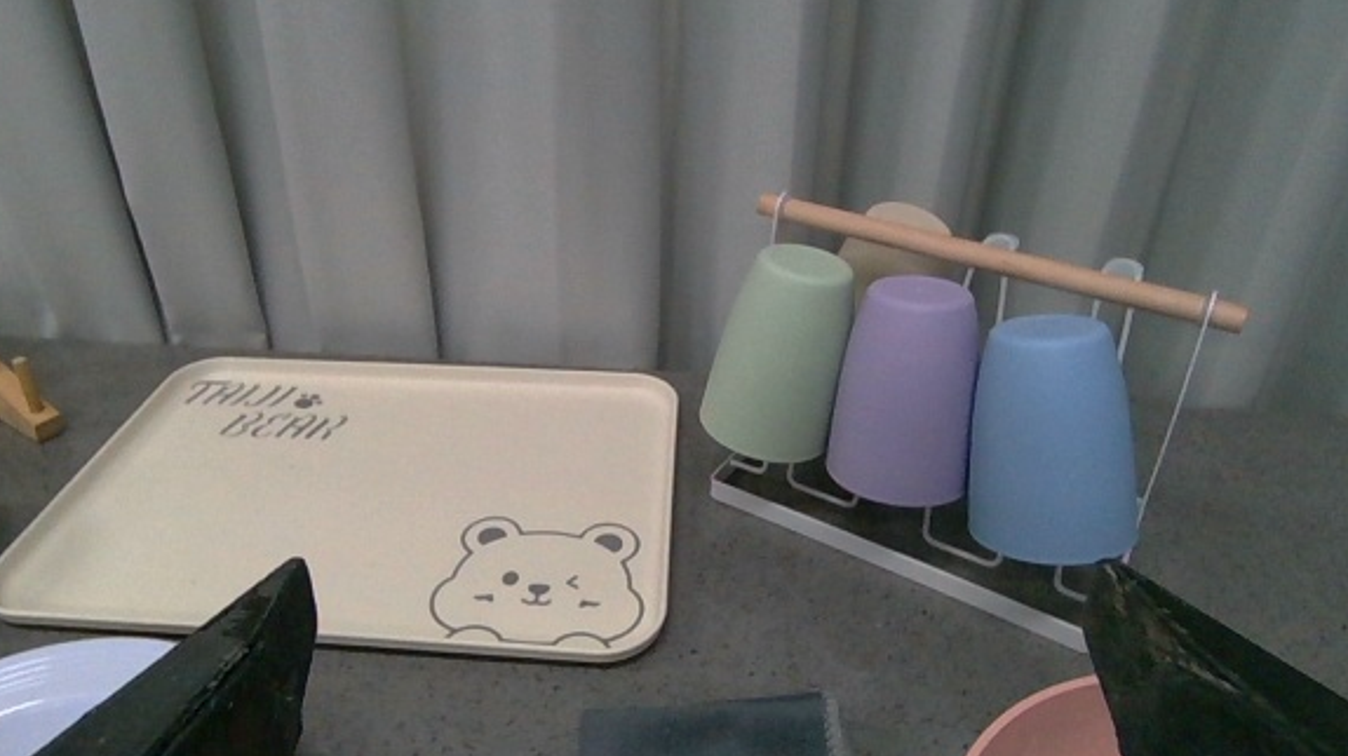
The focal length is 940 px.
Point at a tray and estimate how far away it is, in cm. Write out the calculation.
Location: (470, 508)
Endpoints: (65, 489), (667, 520)
Span in pixels = sqrt((667 - 65)**2 + (520 - 489)**2) = 603 px
Real span ~ 38.0 cm
Depth = focal length * real span / span in pixels = 940 * 38.0 / 603 = 59.2 cm
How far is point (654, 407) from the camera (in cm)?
68.1
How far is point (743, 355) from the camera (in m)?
0.514
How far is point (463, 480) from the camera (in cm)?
60.5
